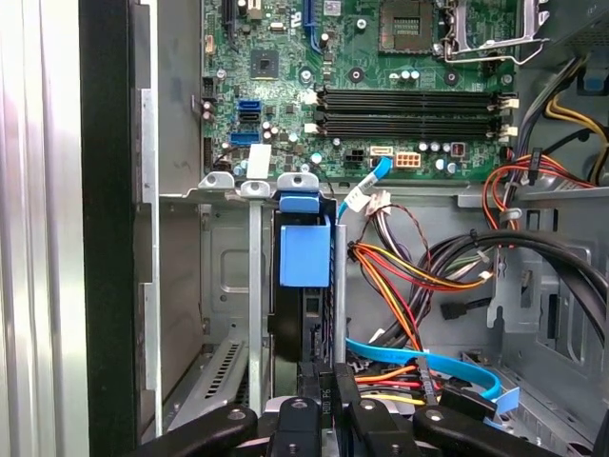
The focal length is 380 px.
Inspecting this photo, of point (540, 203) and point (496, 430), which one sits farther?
point (540, 203)

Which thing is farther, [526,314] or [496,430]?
[526,314]

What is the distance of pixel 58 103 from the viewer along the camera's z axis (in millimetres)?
312

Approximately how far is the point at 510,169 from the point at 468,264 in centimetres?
8.0

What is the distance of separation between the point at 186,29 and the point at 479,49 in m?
0.21

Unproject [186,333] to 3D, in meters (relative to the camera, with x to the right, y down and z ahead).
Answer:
(-0.082, 0.069, 0.259)

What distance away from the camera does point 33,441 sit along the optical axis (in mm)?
328

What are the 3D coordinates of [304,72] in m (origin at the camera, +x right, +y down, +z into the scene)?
(0.000, -0.125, 0.291)

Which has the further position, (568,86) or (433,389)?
(568,86)

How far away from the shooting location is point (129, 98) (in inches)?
5.56

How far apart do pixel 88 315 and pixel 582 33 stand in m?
0.33

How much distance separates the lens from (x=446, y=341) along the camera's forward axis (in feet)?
1.06

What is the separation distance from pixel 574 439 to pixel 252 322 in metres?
0.19

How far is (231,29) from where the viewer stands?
0.931 feet

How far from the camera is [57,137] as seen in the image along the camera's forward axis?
313 millimetres

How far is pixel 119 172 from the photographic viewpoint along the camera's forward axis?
14.2 cm

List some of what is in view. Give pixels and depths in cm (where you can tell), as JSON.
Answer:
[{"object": "motherboard", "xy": [381, 77], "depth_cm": 29.4}, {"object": "disk", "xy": [303, 276], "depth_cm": 16.1}, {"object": "blue data cable", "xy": [428, 357]}]

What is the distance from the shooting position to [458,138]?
0.962 ft
